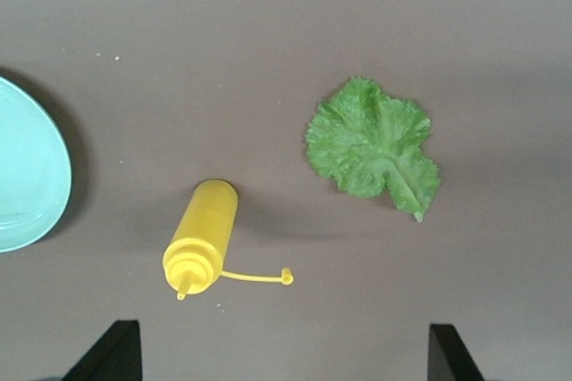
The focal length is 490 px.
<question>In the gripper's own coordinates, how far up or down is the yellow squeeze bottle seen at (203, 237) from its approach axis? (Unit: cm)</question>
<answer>3.3 down</answer>
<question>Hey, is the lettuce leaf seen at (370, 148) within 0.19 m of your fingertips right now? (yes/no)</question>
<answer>no</answer>
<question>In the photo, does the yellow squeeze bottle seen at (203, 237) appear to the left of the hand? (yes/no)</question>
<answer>yes</answer>
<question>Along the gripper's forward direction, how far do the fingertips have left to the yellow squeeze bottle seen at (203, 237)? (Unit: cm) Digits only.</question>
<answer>23.2</answer>
